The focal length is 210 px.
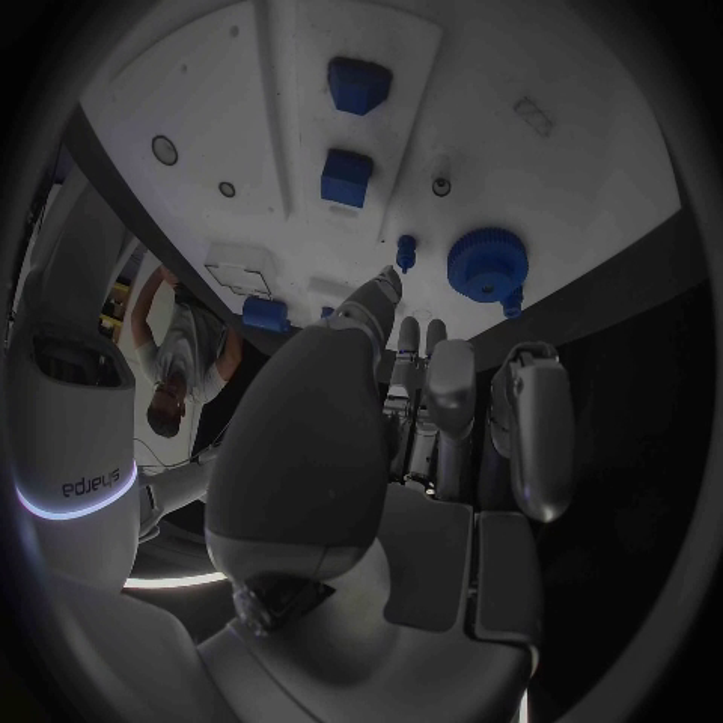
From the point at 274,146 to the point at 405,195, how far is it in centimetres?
7.5

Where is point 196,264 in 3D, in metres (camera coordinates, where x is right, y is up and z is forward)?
(-0.207, 0.097, 0.192)

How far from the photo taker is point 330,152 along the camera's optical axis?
0.256 feet

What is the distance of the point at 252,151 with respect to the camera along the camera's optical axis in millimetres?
76

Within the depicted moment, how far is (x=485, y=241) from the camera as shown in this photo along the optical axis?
10.4 cm

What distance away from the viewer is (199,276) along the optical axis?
0.743 ft

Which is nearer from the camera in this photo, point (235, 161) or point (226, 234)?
point (235, 161)

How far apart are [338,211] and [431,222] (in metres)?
0.059

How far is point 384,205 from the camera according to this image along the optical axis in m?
0.105

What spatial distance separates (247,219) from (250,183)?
0.039 metres

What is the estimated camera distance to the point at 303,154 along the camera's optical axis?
3.13 inches

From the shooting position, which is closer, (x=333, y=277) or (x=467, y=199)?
(x=467, y=199)

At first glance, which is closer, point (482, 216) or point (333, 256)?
point (482, 216)

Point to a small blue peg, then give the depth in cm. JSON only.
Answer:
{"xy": [405, 246], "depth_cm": 12.9}

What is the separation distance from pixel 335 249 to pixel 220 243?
117 millimetres

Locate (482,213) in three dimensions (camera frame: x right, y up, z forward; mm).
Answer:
(70, 71, 97)

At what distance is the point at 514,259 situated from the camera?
0.103 m

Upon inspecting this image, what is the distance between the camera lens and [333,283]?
0.200 m
